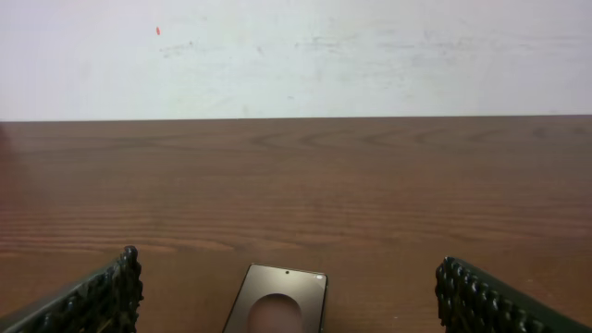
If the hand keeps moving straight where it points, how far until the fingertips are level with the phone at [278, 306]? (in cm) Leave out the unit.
10.3
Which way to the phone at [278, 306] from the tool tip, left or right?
left
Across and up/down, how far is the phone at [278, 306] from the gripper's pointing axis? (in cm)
1.6 left / 14.3 down
